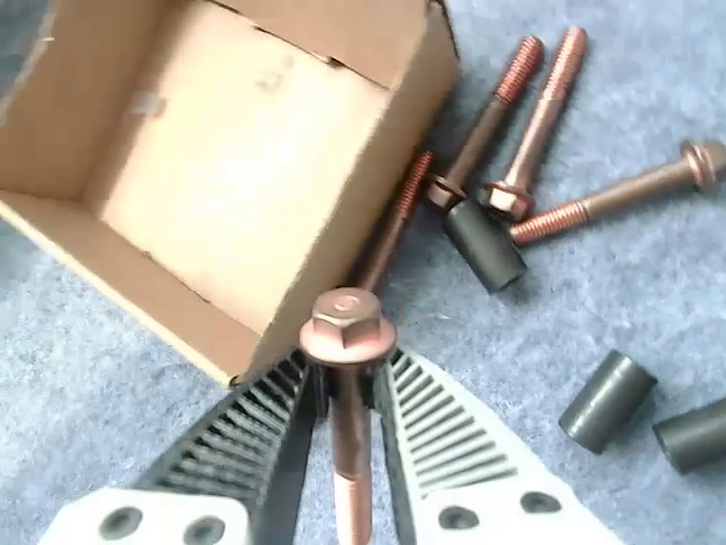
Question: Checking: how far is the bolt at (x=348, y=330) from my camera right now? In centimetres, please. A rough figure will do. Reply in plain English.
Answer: The bolt at (x=348, y=330) is at a depth of 12 cm.

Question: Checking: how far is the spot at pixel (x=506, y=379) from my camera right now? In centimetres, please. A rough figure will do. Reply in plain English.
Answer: The spot at pixel (x=506, y=379) is at a depth of 20 cm.

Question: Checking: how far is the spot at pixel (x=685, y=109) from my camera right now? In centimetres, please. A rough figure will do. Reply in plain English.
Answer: The spot at pixel (x=685, y=109) is at a depth of 19 cm.

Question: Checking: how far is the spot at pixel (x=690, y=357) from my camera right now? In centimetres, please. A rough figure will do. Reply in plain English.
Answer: The spot at pixel (x=690, y=357) is at a depth of 18 cm.

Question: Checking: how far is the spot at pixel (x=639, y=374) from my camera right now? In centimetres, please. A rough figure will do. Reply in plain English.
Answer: The spot at pixel (x=639, y=374) is at a depth of 18 cm.

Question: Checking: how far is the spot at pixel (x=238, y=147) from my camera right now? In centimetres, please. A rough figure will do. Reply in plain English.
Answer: The spot at pixel (x=238, y=147) is at a depth of 24 cm.

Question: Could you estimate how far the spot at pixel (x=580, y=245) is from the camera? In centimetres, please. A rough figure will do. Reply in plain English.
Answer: The camera sees the spot at pixel (x=580, y=245) at a depth of 20 cm.

